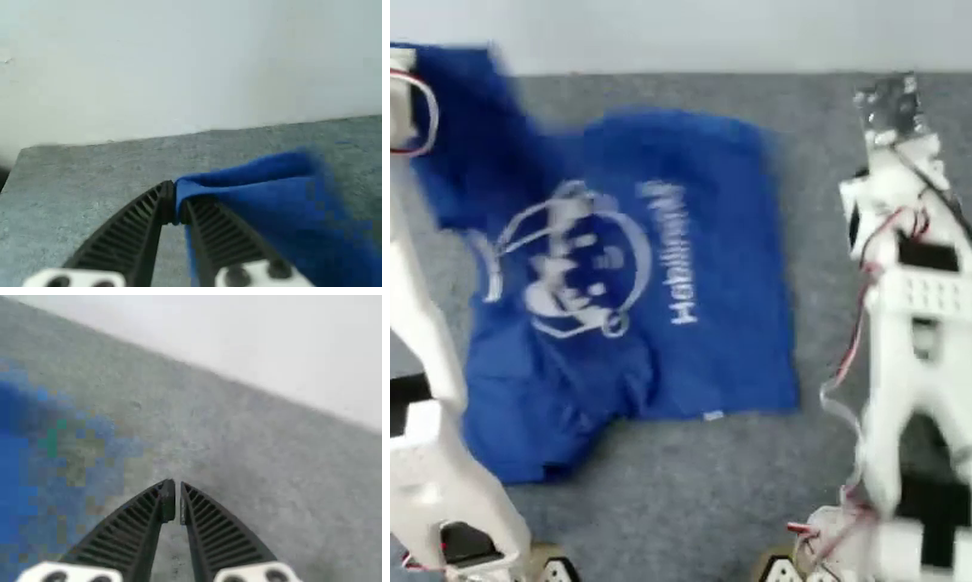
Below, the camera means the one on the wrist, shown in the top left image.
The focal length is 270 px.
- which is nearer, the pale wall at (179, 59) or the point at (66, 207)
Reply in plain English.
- From the camera's viewpoint, the closer of the pale wall at (179, 59) and the point at (66, 207) is the pale wall at (179, 59).
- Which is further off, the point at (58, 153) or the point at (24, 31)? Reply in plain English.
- Comparing the point at (24, 31) and the point at (58, 153), the more distant object is the point at (58, 153).
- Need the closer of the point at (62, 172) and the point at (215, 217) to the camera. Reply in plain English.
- Of the point at (62, 172) and the point at (215, 217), the camera is closer to the point at (215, 217).
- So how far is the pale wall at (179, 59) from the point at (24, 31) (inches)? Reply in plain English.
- As the crow flies, the pale wall at (179, 59) to the point at (24, 31) is 7.0 inches.
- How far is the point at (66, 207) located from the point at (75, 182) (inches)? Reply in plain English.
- The real-world distance between the point at (66, 207) and the point at (75, 182) is approximately 1.8 inches.
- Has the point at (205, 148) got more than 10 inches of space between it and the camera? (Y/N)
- Y
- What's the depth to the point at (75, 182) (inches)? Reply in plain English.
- The scene depth at the point at (75, 182) is 18.3 inches.
